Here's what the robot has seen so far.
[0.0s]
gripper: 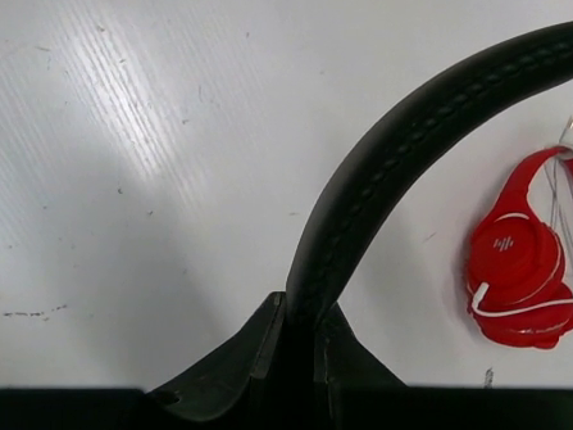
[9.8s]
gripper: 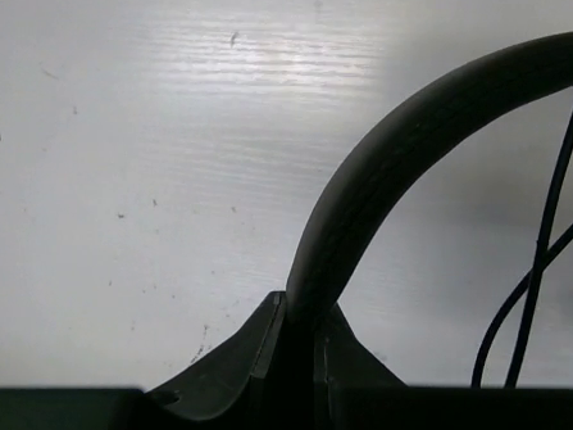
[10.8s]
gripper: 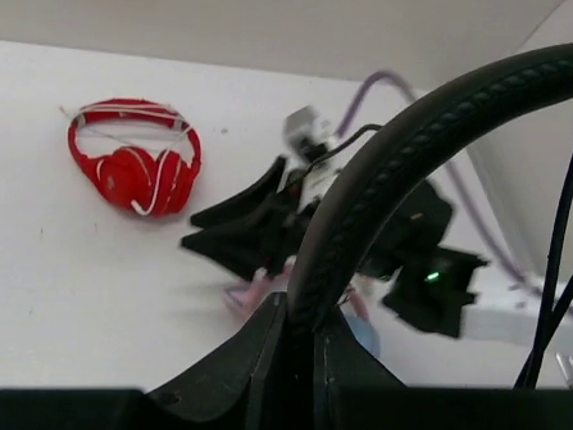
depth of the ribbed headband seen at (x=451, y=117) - 107 mm.
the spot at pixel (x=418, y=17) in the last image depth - 902 mm.
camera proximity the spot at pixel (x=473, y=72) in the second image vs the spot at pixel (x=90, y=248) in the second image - The spot at pixel (x=473, y=72) in the second image.
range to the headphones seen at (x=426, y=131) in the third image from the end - 104 mm.
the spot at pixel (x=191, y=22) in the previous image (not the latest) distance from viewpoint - 294 mm.
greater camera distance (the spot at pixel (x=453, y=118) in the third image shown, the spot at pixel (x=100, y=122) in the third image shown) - The spot at pixel (x=100, y=122) in the third image shown.
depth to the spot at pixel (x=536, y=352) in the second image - 298 mm.
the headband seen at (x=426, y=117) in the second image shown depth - 108 mm.
